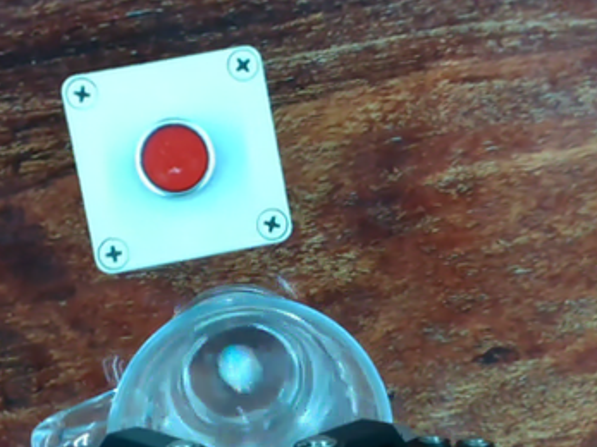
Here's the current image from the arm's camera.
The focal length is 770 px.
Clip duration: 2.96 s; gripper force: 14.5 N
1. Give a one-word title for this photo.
Tabletop
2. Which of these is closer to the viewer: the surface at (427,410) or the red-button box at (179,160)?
red-button box at (179,160)
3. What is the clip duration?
The clip duration is 2.96 s.
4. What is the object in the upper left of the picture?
A white box with a red push button
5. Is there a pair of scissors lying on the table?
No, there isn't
